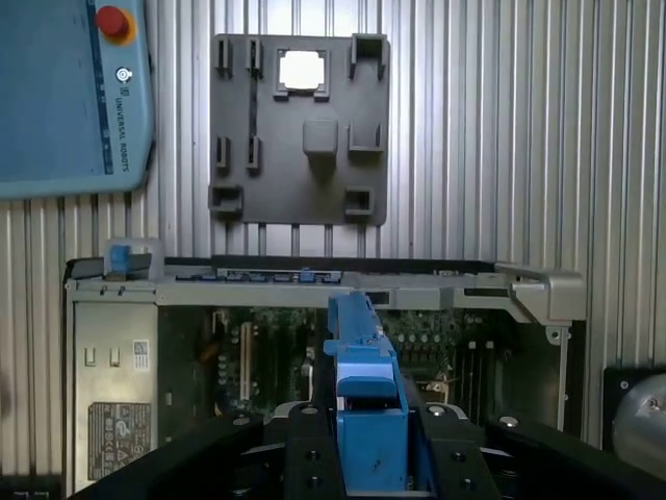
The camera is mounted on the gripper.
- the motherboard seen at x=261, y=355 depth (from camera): 47.4 cm.
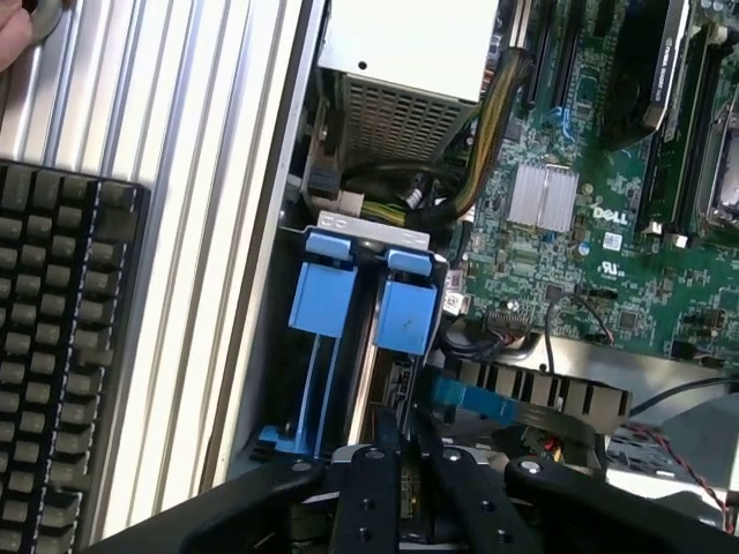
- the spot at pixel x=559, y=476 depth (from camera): 9.8 cm.
